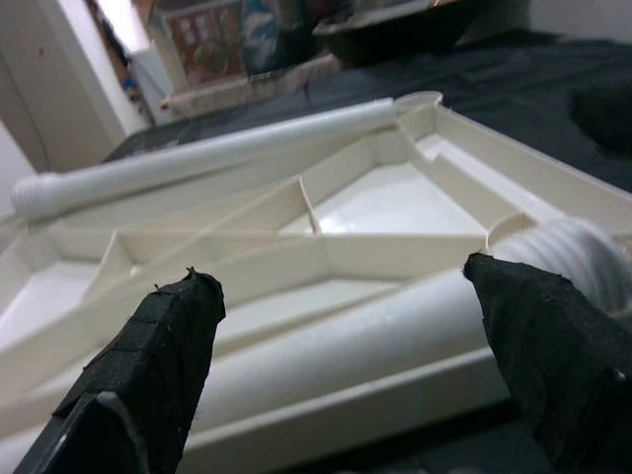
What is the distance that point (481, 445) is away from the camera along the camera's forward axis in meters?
0.152

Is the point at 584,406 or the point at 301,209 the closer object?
the point at 584,406

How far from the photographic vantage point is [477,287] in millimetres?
103

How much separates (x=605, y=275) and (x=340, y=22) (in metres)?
0.849

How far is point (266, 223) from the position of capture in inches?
12.89

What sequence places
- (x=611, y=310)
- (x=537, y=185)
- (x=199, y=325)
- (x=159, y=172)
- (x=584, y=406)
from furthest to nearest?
(x=159, y=172) → (x=537, y=185) → (x=611, y=310) → (x=199, y=325) → (x=584, y=406)

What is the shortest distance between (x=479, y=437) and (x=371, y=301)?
6.6cm

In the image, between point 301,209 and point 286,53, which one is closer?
point 301,209

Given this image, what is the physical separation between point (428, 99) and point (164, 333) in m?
0.425

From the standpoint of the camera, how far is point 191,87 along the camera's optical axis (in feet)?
3.465

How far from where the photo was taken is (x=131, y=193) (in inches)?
15.43

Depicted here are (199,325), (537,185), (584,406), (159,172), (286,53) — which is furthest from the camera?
(286,53)

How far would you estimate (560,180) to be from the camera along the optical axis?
0.808ft

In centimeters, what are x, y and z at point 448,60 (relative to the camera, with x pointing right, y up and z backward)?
(22.4, 30.1, -68.8)

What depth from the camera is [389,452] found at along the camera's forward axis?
0.512 ft

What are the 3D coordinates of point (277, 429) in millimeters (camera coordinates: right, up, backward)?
(-15, -71, -147)

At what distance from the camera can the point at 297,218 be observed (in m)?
0.335

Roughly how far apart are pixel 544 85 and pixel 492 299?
48.8cm

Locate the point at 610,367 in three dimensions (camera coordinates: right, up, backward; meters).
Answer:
(0.044, -0.020, -0.060)

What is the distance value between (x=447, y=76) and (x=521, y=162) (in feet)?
1.257

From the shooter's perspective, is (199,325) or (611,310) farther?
(611,310)

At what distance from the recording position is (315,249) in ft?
0.823

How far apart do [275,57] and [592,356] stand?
105.5 cm
